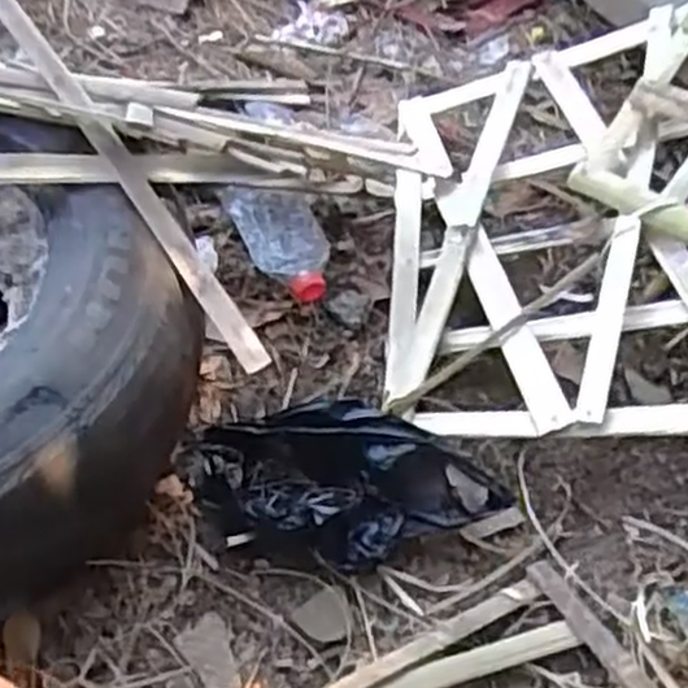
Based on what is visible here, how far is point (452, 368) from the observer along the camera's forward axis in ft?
3.263

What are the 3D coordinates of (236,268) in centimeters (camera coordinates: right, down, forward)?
(-12.3, -8.7, 110.9)

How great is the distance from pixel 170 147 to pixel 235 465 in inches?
11.74

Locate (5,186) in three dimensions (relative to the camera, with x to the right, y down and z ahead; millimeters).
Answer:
(-330, -154, 933)

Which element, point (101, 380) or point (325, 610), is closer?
point (101, 380)

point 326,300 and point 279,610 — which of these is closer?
point 279,610

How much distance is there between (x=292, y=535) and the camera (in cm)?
87.1

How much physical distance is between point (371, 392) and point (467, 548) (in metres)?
0.200

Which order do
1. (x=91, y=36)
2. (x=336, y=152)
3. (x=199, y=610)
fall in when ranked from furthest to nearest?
(x=91, y=36), (x=336, y=152), (x=199, y=610)

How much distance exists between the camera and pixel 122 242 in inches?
33.02

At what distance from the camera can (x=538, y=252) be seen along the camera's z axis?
1142 mm

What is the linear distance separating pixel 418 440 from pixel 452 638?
17.3cm

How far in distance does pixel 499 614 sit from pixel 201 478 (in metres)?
0.290

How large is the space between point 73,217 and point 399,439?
0.354 m

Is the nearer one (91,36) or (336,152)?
(336,152)

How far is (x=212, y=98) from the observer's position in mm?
1294

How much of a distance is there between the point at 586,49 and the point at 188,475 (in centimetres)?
70.7

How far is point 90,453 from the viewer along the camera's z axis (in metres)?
0.712

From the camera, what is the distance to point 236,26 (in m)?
1.490

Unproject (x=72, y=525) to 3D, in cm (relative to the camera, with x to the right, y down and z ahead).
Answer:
(-25.1, 16.7, 89.4)

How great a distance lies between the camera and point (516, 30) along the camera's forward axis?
150.7 centimetres

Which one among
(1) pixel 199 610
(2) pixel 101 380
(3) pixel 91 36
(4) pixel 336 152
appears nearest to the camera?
(2) pixel 101 380

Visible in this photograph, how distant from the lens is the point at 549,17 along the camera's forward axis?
151.3cm
